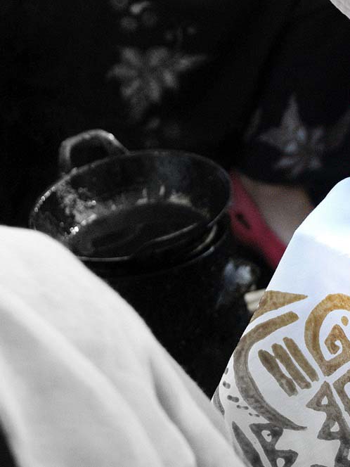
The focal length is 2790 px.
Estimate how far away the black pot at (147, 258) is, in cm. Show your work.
Edge pixels: (64, 139), (250, 317)
True span ≈ 22.0 cm
Apparent span = √((250 − 64)² + (317 − 139)²) = 257 px
Distance from the camera = focal length × true span / apparent span = 2790 × 22.0 / 257 = 238.8 cm
